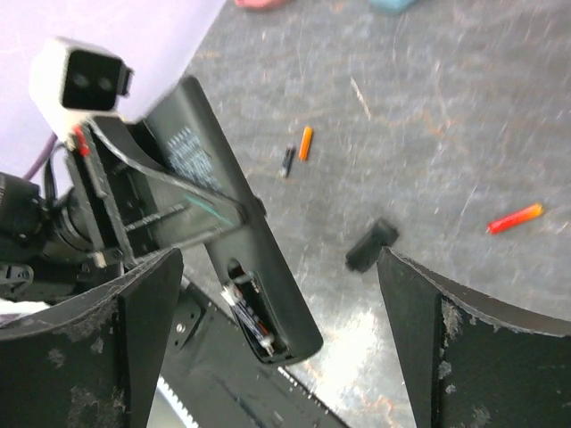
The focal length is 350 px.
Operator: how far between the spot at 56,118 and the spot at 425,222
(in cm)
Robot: around 31.8 centimeters
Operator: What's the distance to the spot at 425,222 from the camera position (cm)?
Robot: around 34.2 centimeters
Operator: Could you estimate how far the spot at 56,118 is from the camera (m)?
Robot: around 0.226 meters
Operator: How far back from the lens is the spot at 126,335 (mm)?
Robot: around 96 millimeters
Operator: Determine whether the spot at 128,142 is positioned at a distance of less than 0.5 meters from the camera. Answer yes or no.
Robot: yes
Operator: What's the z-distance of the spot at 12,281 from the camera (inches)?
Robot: around 11.0 inches
